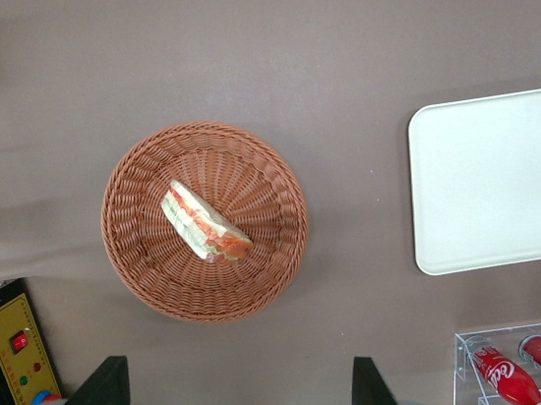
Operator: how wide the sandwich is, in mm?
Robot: 57 millimetres
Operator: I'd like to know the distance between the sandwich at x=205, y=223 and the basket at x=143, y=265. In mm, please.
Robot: 164 millimetres
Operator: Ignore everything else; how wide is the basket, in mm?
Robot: 293 millimetres
